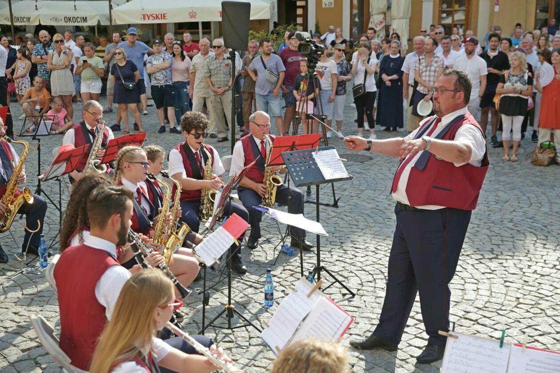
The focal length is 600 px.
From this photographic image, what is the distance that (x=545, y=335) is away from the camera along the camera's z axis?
15.8ft

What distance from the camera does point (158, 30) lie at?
24328 millimetres

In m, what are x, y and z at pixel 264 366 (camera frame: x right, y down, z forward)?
(-0.12, 1.35, 4.46)

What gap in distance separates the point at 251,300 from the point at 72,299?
251cm

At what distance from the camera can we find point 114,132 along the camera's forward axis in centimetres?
1296

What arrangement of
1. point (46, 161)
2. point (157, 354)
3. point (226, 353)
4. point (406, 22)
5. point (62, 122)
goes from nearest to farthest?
point (157, 354) < point (226, 353) < point (46, 161) < point (62, 122) < point (406, 22)

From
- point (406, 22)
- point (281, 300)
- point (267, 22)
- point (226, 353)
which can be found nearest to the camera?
point (226, 353)

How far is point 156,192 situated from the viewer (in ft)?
18.4

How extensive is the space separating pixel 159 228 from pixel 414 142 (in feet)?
8.27

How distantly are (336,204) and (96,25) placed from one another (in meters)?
15.1

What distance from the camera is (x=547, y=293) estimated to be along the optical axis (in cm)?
557

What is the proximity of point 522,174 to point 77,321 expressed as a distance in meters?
8.19

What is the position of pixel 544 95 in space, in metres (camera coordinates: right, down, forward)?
(4.54, -1.57, 10.26)

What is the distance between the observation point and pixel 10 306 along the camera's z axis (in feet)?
17.4

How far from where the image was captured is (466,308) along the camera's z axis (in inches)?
209

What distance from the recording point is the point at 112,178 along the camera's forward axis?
17.7 feet

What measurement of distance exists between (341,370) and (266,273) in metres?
3.33

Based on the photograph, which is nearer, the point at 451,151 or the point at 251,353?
the point at 451,151

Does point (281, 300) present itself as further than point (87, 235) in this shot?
Yes

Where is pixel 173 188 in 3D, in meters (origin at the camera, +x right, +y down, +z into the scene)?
(-1.13, 0.02, 6.30)

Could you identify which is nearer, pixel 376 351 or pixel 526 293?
pixel 376 351

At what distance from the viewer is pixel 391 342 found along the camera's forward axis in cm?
462

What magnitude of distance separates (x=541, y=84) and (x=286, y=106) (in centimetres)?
459
